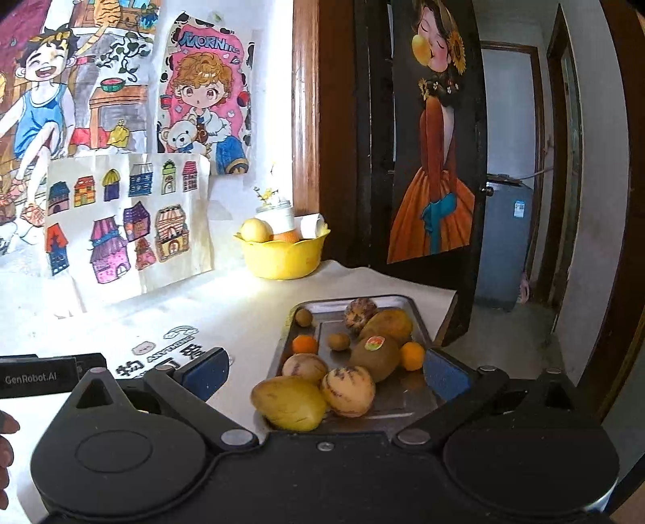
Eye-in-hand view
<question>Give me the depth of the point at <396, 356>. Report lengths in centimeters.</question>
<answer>34.2 cm</answer>
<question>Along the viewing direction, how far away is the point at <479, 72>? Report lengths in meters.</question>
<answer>1.187 m</answer>
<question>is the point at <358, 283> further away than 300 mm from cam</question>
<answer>yes</answer>
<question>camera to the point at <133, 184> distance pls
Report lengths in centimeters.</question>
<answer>43.7 cm</answer>
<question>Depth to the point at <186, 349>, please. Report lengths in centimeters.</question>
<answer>39.4 cm</answer>
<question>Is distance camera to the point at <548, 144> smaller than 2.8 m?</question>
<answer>yes</answer>
